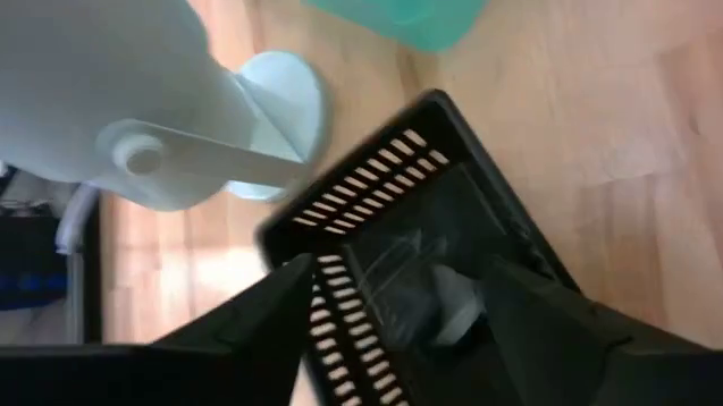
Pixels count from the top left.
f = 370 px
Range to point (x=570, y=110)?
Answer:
It's about 0.165 m away.
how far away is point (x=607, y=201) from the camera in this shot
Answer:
Roughly 0.152 m from the viewpoint.
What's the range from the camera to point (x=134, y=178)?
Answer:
0.155 m.
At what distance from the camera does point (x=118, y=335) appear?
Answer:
0.325 m, roughly.
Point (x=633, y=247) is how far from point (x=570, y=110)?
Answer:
Approximately 0.065 m.
